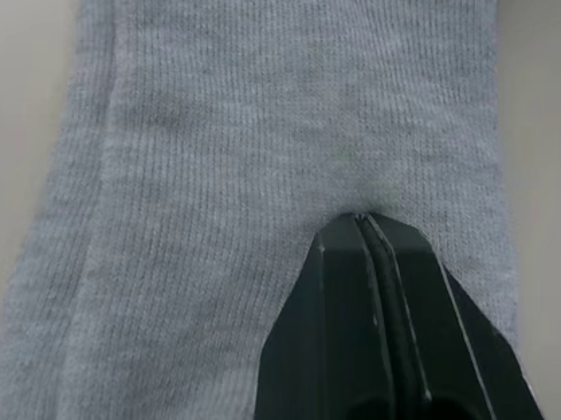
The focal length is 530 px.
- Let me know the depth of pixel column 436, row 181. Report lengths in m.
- 0.091 metres.
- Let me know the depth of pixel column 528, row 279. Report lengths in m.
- 0.093 metres.
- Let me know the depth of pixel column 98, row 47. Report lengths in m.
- 0.097 metres.
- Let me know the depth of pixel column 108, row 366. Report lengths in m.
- 0.080 metres.
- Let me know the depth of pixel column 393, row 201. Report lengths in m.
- 0.091 metres.
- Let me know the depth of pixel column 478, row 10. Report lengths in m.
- 0.097 metres.
